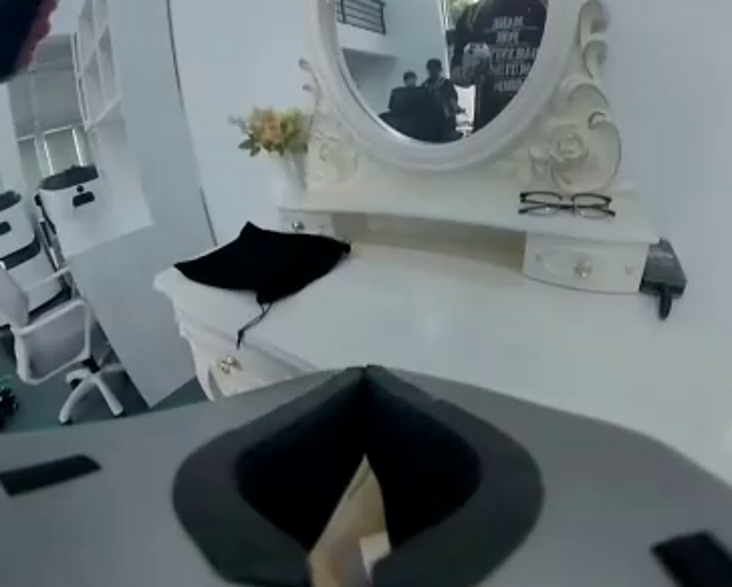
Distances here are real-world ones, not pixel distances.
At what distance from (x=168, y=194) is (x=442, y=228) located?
43.33 inches

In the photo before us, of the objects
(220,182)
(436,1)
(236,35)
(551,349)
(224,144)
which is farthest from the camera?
(220,182)

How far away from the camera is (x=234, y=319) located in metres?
0.455

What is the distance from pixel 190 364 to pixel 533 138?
1572 mm

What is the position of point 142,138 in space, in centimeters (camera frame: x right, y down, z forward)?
(-86.7, -54.7, 89.7)

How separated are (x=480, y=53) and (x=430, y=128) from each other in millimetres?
172

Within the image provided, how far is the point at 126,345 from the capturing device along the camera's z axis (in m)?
1.090

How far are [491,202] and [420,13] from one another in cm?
38.7

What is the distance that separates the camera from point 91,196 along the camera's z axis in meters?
1.705

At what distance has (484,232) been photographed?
1.780 feet

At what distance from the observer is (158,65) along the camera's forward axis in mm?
823

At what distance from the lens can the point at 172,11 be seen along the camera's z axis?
73.6 centimetres

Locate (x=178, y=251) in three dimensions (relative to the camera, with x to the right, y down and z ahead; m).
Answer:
(-0.797, -0.150, 1.167)

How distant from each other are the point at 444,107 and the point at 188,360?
1472mm

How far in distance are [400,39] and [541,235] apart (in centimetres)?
45.6

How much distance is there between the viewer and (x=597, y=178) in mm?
386

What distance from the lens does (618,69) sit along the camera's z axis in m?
0.286

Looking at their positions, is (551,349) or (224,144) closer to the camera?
(551,349)

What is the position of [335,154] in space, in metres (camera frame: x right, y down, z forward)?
(-0.070, -0.314, 0.637)

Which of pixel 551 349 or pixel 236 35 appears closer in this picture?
pixel 551 349

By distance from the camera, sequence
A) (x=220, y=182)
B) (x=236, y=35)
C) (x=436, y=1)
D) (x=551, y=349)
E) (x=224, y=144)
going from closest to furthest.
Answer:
1. (x=551, y=349)
2. (x=436, y=1)
3. (x=236, y=35)
4. (x=224, y=144)
5. (x=220, y=182)

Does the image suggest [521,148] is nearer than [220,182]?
Yes

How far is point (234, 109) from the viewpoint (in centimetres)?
77.4
